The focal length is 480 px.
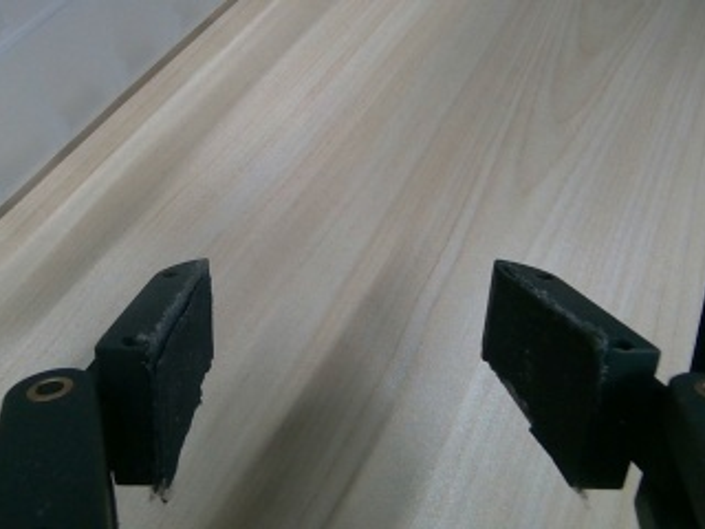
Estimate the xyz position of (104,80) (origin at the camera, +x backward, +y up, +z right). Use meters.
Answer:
(-0.131, 0.053, -0.071)

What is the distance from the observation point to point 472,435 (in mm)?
133

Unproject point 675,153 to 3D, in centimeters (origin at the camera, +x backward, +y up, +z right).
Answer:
(-19.5, 4.3, 12.4)

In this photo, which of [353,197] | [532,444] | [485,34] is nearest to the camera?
[532,444]

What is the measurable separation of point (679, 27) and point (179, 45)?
0.723 feet

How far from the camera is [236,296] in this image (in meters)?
0.135

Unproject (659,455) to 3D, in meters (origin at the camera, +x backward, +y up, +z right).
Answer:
(-0.066, -0.025, 0.040)

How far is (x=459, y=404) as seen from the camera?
0.136 metres

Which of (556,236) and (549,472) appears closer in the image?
(549,472)

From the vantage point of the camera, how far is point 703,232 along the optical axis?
18.1 cm

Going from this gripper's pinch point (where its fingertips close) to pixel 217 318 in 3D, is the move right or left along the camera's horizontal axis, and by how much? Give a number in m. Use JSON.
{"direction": "left", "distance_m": 0.037}

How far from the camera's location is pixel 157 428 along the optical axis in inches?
2.61

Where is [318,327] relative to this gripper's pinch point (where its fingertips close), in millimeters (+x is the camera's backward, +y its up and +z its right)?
(-22, -10, -9)

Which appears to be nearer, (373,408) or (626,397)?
(626,397)

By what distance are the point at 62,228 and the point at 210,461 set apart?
0.259 feet

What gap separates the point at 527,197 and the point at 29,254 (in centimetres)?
15.9

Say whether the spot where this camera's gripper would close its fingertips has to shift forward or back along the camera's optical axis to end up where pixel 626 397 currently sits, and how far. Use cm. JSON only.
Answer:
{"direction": "back", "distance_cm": 4.5}

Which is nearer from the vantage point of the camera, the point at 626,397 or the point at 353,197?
the point at 626,397

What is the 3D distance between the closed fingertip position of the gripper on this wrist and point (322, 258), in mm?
34

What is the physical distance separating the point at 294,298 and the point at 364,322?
0.071 ft

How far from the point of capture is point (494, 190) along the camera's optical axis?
0.555 ft

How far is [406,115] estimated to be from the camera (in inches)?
6.89

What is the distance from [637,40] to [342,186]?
0.160 m

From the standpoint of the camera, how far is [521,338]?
87mm

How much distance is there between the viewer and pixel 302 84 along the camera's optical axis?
0.171 metres

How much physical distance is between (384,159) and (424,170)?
0.014 metres

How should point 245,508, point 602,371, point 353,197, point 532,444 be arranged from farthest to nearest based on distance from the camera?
1. point 353,197
2. point 532,444
3. point 245,508
4. point 602,371
